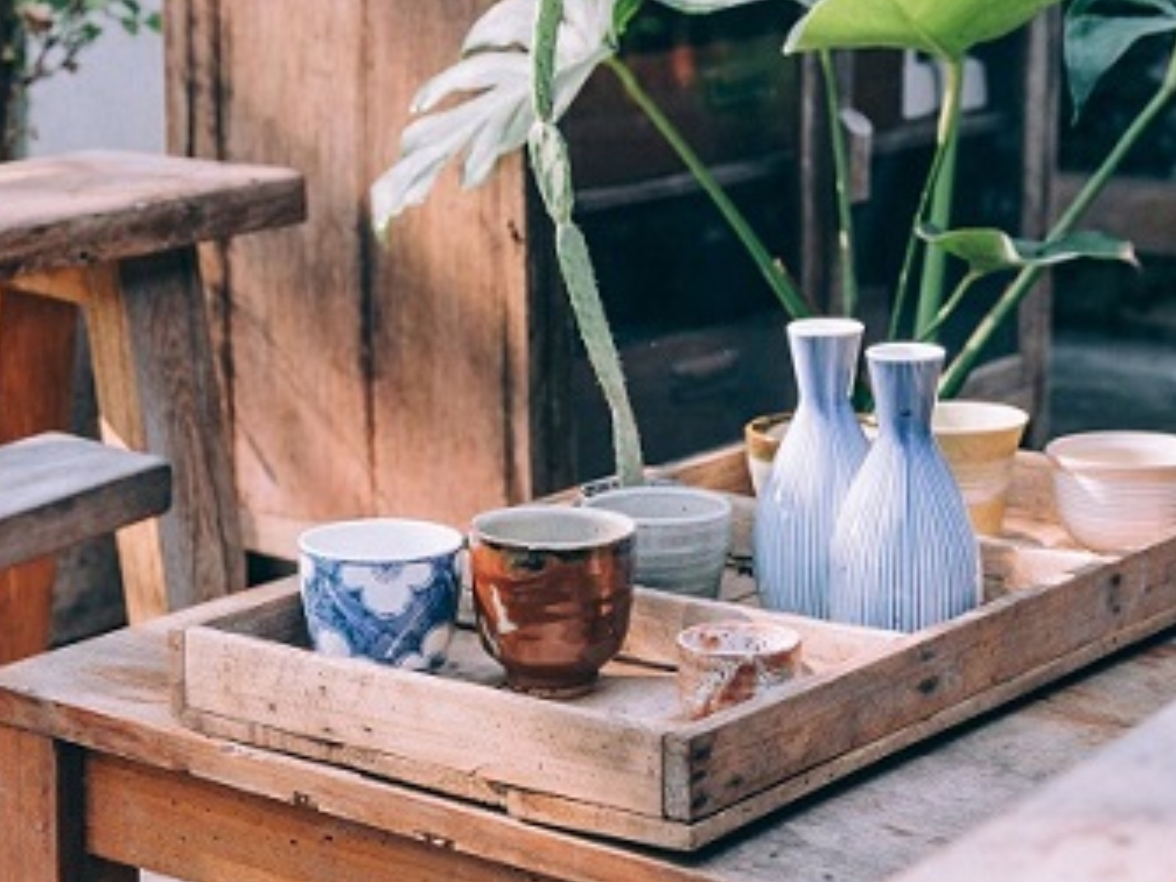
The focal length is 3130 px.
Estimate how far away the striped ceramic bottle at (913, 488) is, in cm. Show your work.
Endpoints: (908, 342), (908, 635)
True size ≈ 19.7 cm
Size in the image = 635 - 342 = 293 px
Depth = focal length · true size / size in the image = 3130 · 19.7 / 293 = 210.4 cm
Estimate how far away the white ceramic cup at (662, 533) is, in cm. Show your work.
Endpoints: (583, 502), (733, 503)
True size ≈ 10.6 cm
Size in the image = √((733 - 583)² + (503 - 502)²) = 150 px
Depth = focal length · true size / size in the image = 3130 · 10.6 / 150 = 221.2 cm
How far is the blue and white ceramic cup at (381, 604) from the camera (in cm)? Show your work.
Endpoints: (298, 594), (463, 594)
True size ≈ 10.5 cm
Size in the image = 463 - 298 = 165 px
Depth = focal length · true size / size in the image = 3130 · 10.5 / 165 = 199.2 cm
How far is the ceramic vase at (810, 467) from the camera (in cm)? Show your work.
Endpoints: (839, 318), (787, 613)
True size ≈ 20.7 cm
Size in the image = √((839 - 787)² + (613 - 318)²) = 300 px
Depth = focal length · true size / size in the image = 3130 · 20.7 / 300 = 216.0 cm
